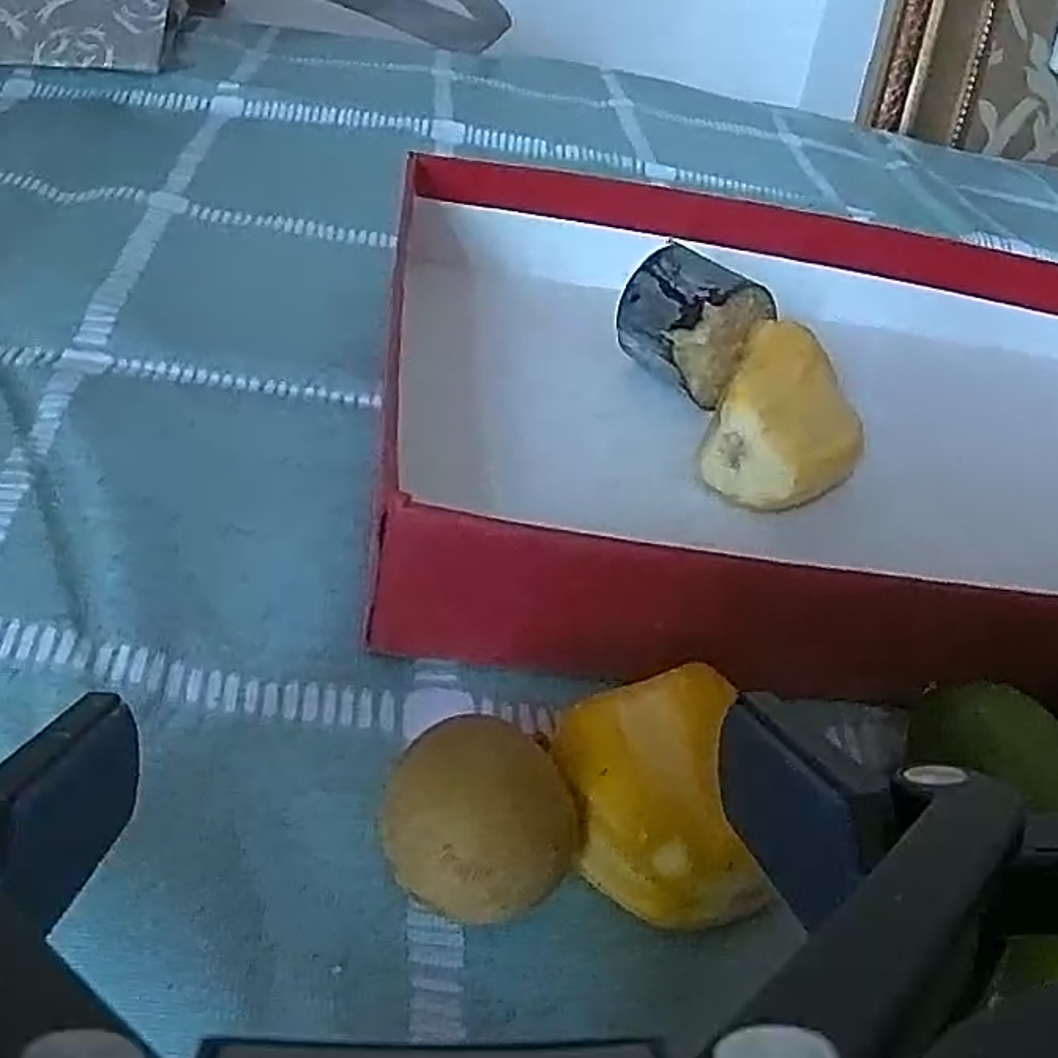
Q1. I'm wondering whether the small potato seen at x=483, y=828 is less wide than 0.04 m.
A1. yes

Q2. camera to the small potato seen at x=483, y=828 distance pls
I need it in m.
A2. 0.16

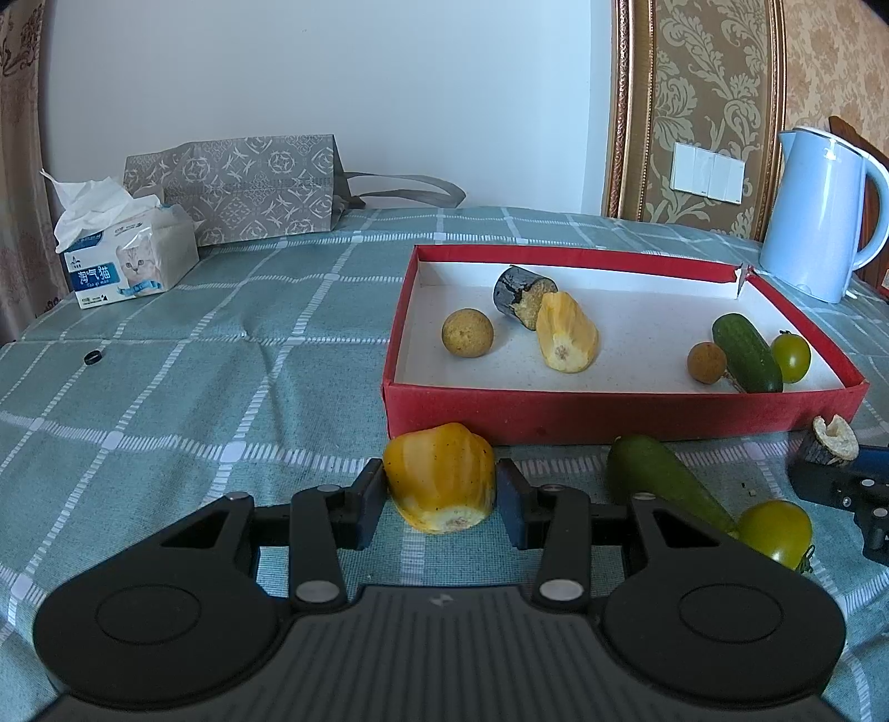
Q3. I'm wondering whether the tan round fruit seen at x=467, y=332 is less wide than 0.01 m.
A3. no

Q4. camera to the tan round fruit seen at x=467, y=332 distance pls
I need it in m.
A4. 0.23

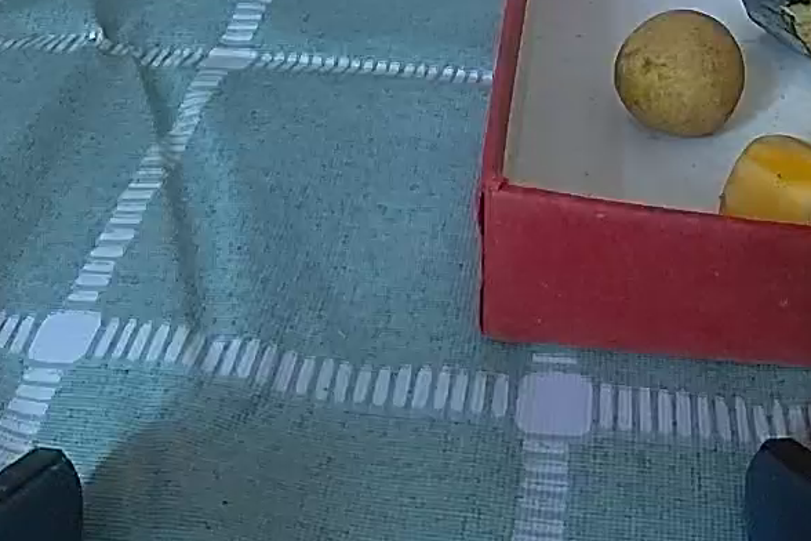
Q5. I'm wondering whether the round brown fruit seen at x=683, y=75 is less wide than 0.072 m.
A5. yes

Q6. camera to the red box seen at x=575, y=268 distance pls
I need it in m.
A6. 0.17

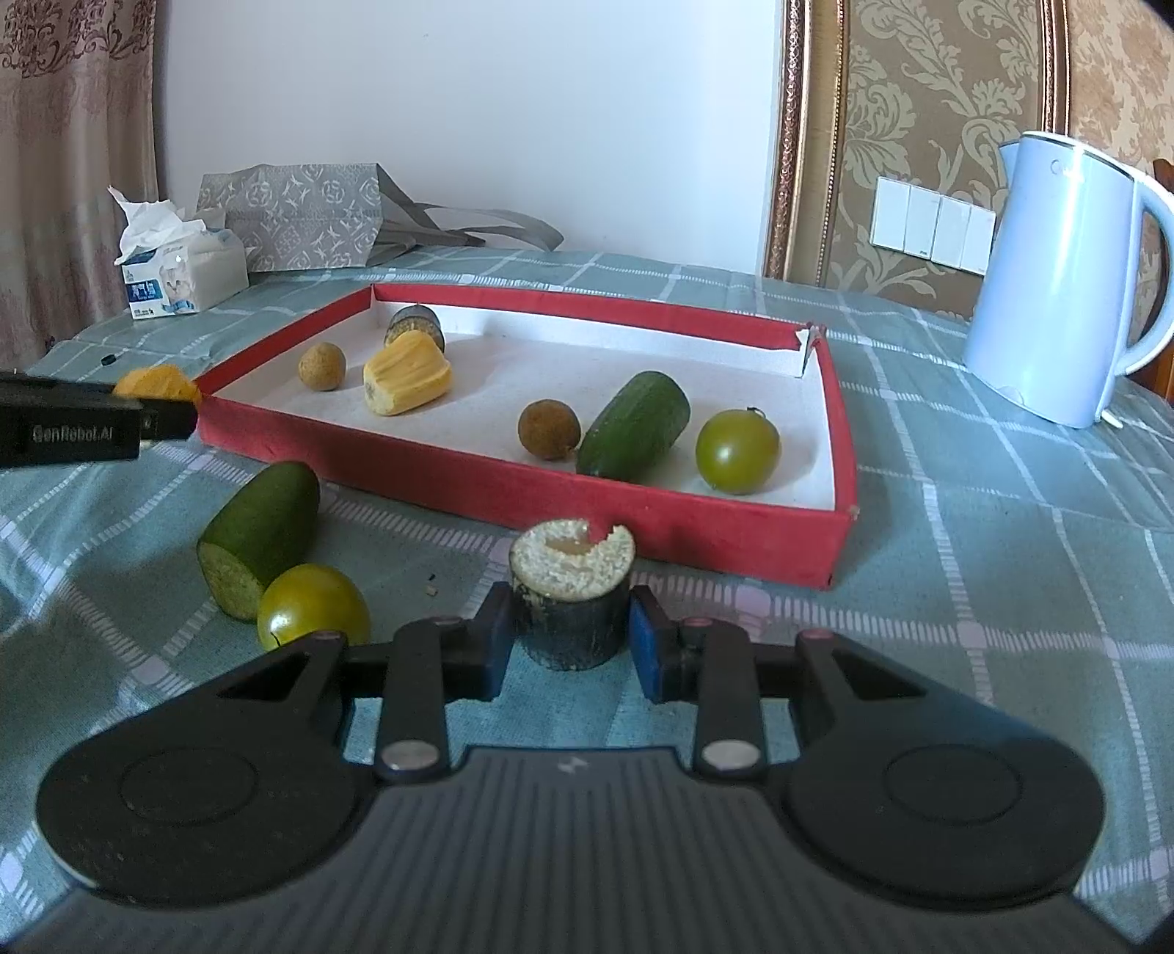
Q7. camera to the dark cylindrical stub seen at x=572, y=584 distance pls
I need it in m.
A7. 0.13

